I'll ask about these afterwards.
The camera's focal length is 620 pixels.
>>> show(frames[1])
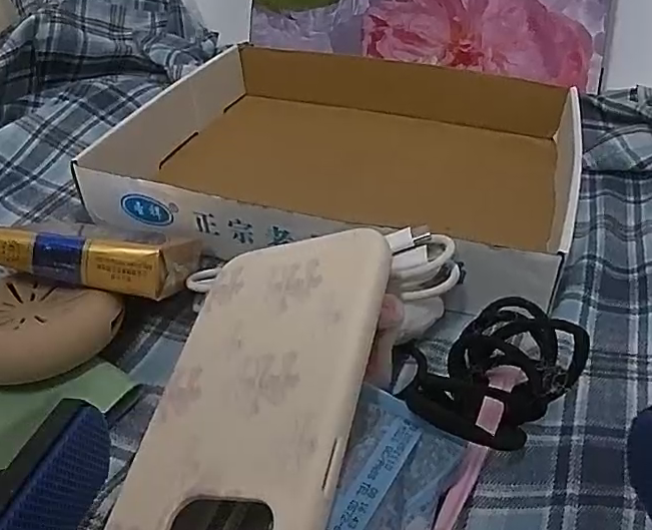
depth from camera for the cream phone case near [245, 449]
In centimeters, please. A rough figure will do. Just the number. 16
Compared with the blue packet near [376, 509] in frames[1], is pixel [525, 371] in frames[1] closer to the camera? nope
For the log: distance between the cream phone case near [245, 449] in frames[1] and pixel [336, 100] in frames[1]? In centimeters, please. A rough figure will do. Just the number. 30
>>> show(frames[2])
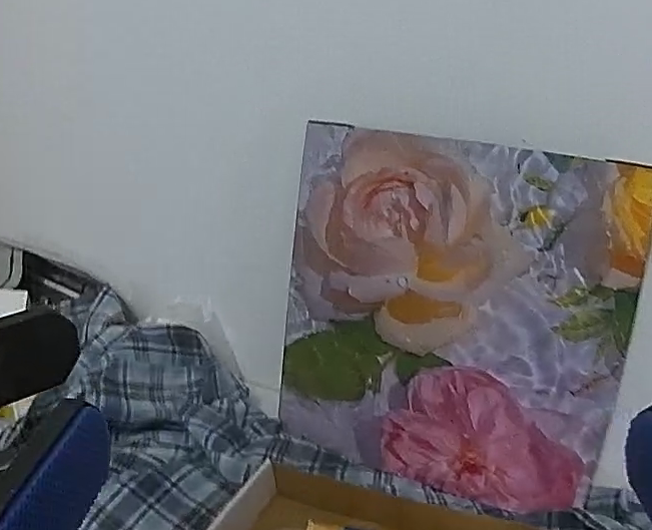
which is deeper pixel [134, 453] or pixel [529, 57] pixel [134, 453]
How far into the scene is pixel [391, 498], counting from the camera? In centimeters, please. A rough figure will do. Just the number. 44
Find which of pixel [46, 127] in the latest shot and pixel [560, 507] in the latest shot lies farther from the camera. pixel [46, 127] in the latest shot
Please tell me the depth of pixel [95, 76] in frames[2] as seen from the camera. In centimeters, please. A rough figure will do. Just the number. 64
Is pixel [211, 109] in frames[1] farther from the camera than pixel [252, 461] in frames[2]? nope
